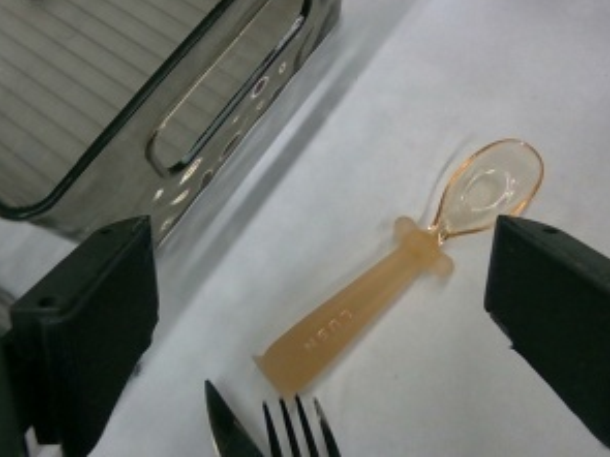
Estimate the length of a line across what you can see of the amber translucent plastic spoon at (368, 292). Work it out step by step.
Physical span ≈ 14.0 cm
Opposite edges: (269, 377), (535, 150)
Span in pixels = √((535 − 269)² + (377 − 150)²) = 350 px
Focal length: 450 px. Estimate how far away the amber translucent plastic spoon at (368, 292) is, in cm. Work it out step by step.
Distance = focal length × physical span ÷ span in pixels = 450 × 14.0 ÷ 350 = 18.0 cm
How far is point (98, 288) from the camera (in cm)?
7.0
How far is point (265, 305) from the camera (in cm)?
17.2
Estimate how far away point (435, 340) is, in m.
0.165
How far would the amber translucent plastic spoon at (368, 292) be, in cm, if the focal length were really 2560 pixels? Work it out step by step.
Distance = focal length × physical span ÷ span in pixels = 2560 × 14.0 ÷ 350 = 102.4 cm
